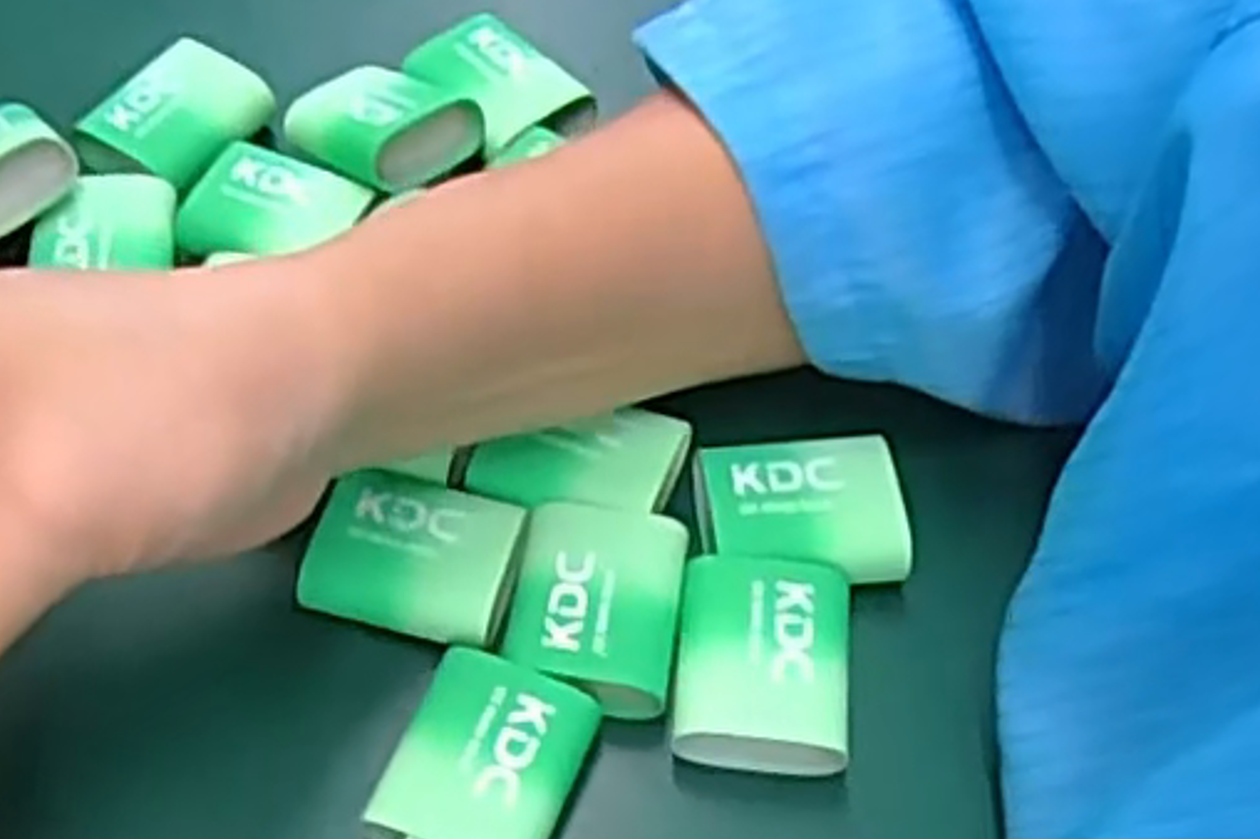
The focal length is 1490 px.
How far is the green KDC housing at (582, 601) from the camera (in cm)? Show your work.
Edges: (637, 511), (609, 717)
Actual size ≈ 4.3 cm
Size in pixels = √((637 - 609)² + (717 - 511)²) = 208 px
Distance = focal length · actual size / size in pixels = 1490 · 4.3 / 208 = 30.8 cm
